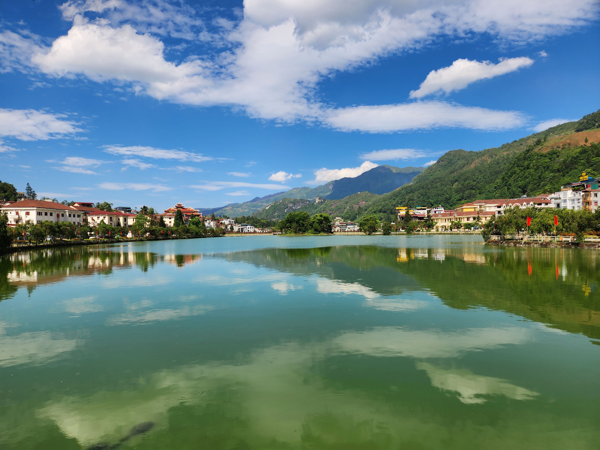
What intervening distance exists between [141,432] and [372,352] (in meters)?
5.95

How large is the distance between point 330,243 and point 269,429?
66109mm

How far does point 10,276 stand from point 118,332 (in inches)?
807

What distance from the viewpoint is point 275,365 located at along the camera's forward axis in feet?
27.7

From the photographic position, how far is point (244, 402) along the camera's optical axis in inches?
265

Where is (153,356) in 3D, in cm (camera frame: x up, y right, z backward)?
(-372, -413, -921)

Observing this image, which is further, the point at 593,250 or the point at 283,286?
the point at 593,250

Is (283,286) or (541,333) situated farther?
(283,286)

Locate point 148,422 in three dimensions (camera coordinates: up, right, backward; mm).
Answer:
(-3715, -2853, -6125)

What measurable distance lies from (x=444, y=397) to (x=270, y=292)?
11.8 m

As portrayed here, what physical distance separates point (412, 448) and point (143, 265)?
3104cm

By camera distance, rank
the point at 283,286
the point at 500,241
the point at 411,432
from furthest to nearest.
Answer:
the point at 500,241, the point at 283,286, the point at 411,432

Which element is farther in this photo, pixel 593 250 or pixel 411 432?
pixel 593 250

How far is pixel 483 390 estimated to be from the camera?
709 cm

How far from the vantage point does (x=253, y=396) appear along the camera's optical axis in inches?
274

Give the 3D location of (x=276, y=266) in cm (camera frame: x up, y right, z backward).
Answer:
(-373, -206, -2906)

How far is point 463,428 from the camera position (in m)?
5.82

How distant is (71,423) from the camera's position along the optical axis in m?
6.19

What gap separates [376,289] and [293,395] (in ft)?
38.8

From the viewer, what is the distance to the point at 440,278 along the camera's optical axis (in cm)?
2138

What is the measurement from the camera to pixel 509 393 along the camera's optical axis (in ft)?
22.8

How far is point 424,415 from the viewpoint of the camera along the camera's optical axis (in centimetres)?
621

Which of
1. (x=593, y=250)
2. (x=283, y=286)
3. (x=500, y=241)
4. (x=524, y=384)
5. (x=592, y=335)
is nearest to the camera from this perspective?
(x=524, y=384)
